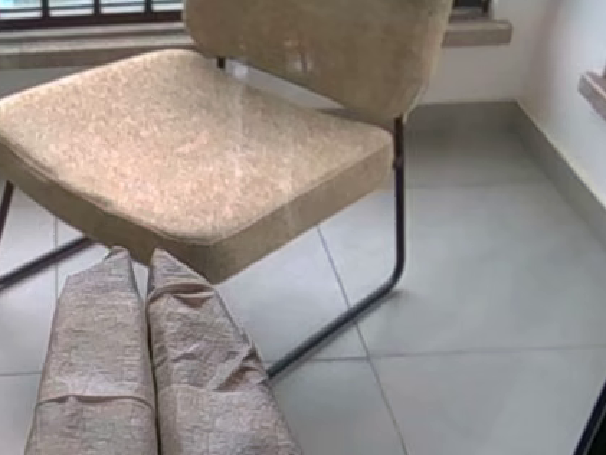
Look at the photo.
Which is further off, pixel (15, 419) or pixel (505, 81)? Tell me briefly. Pixel (505, 81) is farther.
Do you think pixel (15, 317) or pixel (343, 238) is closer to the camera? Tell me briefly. Pretty sure it's pixel (15, 317).
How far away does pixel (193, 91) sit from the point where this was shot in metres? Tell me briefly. About 1.73 m.
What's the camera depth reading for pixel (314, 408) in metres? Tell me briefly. Approximately 1.61 m.
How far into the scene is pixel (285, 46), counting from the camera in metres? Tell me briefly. Somewhere near 1.73 m.
